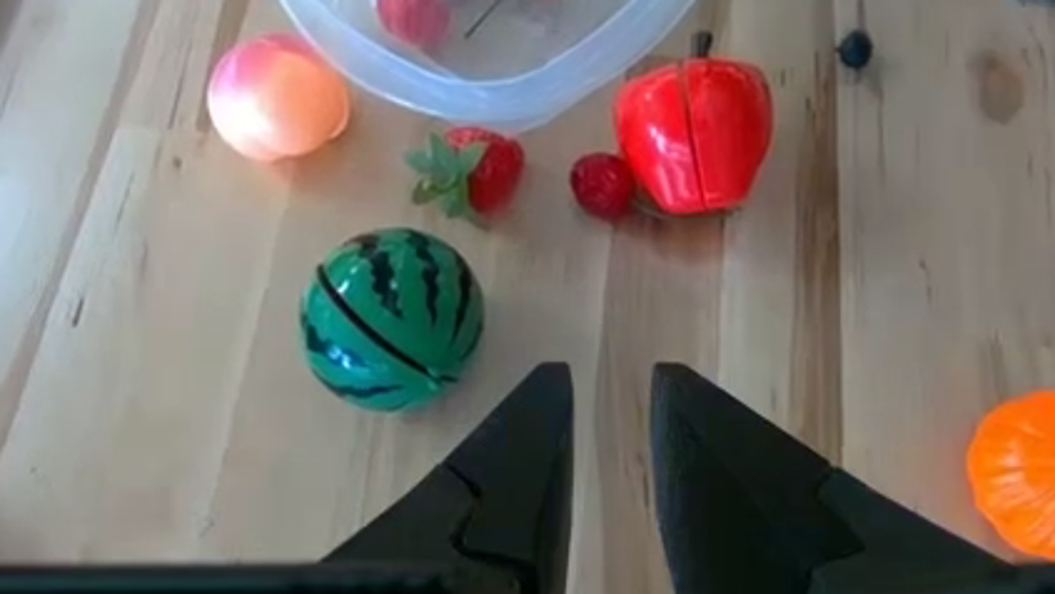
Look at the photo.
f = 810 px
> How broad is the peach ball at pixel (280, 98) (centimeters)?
Approximately 5.0 cm.
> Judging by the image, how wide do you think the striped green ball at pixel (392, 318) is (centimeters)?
Approximately 5.9 cm.
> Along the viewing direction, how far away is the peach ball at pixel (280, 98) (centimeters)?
Approximately 31.0 cm.
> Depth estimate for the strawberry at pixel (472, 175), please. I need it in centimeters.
Approximately 30.5 cm.
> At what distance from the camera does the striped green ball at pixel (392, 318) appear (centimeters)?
Approximately 25.1 cm.
